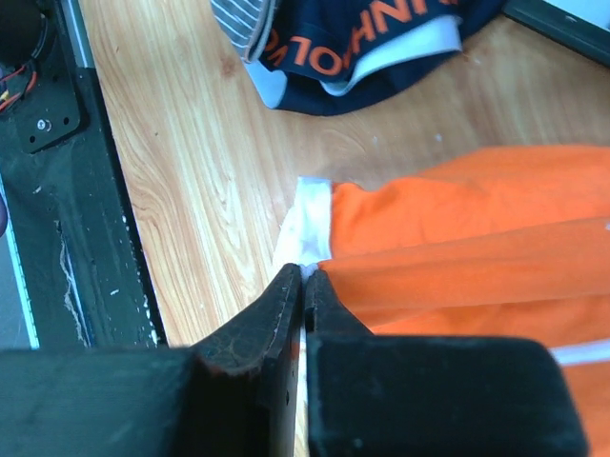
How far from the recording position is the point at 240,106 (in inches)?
11.86

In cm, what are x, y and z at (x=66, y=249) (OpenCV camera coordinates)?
(-20.1, 1.8, 35.1)

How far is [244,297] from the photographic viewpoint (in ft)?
0.98

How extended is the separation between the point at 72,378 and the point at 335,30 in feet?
0.83

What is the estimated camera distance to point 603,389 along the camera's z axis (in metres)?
0.21

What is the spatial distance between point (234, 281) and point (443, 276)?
0.18m

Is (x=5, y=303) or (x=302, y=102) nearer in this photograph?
(x=302, y=102)

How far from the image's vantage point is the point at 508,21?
0.783 feet

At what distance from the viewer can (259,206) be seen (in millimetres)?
295

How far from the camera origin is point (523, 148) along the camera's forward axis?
21.1 centimetres

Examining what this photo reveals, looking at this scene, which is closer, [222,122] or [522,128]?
[522,128]

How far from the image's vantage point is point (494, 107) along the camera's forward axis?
241 mm

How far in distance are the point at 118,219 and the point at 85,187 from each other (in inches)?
1.74

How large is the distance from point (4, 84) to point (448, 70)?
0.38m

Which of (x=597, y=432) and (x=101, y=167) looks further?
(x=101, y=167)

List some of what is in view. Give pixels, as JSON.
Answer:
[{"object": "underwear", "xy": [494, 248]}]

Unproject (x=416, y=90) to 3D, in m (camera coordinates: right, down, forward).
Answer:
(0.072, -0.088, 0.257)

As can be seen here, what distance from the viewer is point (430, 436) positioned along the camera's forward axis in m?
0.03
